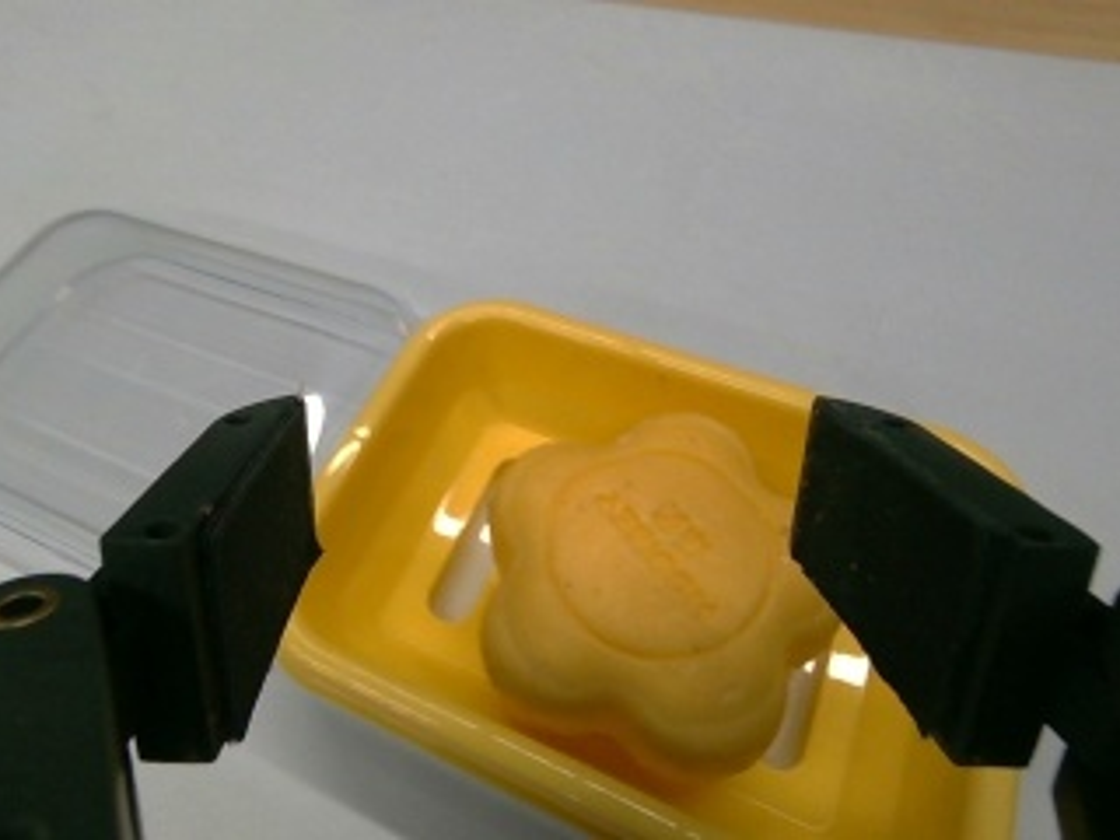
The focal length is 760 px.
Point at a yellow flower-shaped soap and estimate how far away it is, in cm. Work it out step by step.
Position in the image: (635, 586)
Edges: (486, 509), (826, 640)
Apparent size = sqrt((826 - 486)^2 + (640 - 509)^2) = 364 px
Real size ≈ 6.1 cm
Depth = focal length * real size / apparent size = 760 * 6.1 / 364 = 12.7 cm
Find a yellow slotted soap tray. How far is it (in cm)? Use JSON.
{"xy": [484, 351], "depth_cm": 17.6}
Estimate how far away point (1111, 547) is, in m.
0.167
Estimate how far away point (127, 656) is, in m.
0.068
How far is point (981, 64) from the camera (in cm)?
26.2
